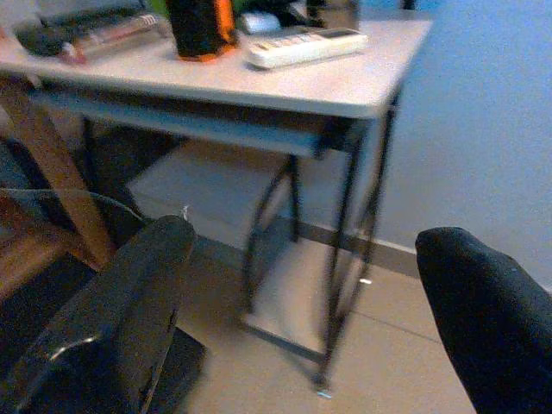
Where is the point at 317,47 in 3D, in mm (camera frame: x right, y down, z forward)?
(43, -182, 398)

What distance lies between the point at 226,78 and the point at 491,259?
36.4cm

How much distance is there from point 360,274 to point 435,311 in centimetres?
93.1

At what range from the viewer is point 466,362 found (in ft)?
0.250

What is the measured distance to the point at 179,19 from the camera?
417 mm

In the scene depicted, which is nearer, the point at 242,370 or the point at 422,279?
the point at 422,279

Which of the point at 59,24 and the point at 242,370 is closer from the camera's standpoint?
the point at 59,24

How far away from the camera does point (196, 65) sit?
0.430m

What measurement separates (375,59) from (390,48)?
50 mm

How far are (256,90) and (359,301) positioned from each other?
2.584 ft

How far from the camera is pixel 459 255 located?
8.0cm

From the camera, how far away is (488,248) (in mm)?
78

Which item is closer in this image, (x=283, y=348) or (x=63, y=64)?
(x=63, y=64)

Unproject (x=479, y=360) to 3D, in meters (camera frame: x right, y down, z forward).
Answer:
(0.041, 0.031, 0.071)

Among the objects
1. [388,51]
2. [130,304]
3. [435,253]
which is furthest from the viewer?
[388,51]

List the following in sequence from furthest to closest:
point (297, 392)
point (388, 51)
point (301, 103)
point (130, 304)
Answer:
point (297, 392), point (388, 51), point (301, 103), point (130, 304)

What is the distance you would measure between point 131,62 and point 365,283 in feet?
2.766

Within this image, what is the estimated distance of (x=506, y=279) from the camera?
0.068 meters

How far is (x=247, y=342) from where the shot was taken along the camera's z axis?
0.931 m

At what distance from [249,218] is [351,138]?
420mm

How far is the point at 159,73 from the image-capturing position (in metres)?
0.419

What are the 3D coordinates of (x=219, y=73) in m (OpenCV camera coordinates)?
(-0.069, -0.153, 0.398)

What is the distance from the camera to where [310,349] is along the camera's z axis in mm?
849
